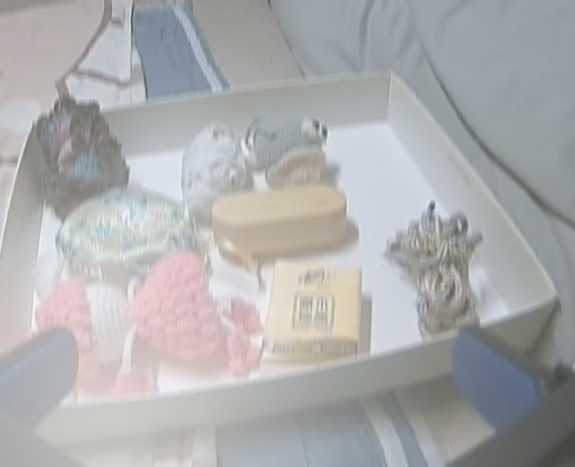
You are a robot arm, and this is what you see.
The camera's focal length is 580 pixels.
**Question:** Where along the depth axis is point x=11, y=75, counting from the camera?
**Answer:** From the viewpoint of this photo, point x=11, y=75 is 59.3 cm away.

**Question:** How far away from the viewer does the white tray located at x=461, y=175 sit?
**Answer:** In this image, the depth of the white tray located at x=461, y=175 is roughly 40.1 cm.

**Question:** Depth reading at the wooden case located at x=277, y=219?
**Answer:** The z-distance from the camera to the wooden case located at x=277, y=219 is 37.7 cm.

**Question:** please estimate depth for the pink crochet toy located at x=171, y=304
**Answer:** Looking through the camera, the pink crochet toy located at x=171, y=304 is about 31.0 cm away.

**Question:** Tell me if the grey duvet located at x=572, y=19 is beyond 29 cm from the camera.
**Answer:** Yes

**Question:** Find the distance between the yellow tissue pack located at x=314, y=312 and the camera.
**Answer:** By my estimate, the yellow tissue pack located at x=314, y=312 is 32.9 cm from the camera.

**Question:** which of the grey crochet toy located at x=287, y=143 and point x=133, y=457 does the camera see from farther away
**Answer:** As for the grey crochet toy located at x=287, y=143 and point x=133, y=457, the farther away is the grey crochet toy located at x=287, y=143.

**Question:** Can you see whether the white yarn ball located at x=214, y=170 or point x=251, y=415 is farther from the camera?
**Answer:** Of the pair the white yarn ball located at x=214, y=170 and point x=251, y=415, the one farther out is the white yarn ball located at x=214, y=170.

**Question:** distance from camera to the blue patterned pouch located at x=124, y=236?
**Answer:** The blue patterned pouch located at x=124, y=236 has a depth from the camera of 36.9 cm.

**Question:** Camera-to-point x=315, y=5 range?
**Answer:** The z-distance from the camera to point x=315, y=5 is 60.1 cm.

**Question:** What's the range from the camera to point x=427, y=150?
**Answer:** Point x=427, y=150 is at a depth of 45.2 cm.

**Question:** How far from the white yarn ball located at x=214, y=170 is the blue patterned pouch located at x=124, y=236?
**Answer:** A straight line from the blue patterned pouch located at x=124, y=236 to the white yarn ball located at x=214, y=170 would be 7.9 cm long.

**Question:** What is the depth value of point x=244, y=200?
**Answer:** The picture puts point x=244, y=200 at a depth of 39.4 cm.

